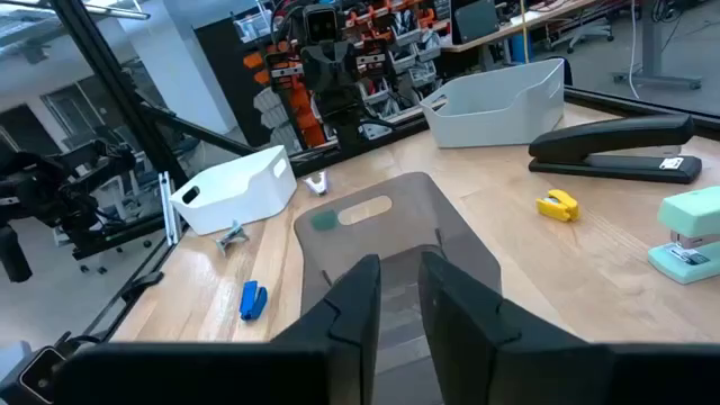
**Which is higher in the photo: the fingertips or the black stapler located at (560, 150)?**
the black stapler located at (560, 150)

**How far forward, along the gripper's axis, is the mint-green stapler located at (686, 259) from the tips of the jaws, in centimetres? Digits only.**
12.4

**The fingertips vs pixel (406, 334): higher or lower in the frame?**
higher

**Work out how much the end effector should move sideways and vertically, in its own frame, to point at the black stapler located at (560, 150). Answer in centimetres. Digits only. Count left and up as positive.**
-21.3, -2.9

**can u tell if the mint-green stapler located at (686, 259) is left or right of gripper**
right

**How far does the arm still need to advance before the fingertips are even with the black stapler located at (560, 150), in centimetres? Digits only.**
30.7

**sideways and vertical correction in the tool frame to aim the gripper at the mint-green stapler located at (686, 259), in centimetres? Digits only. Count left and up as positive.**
-21.4, -6.6

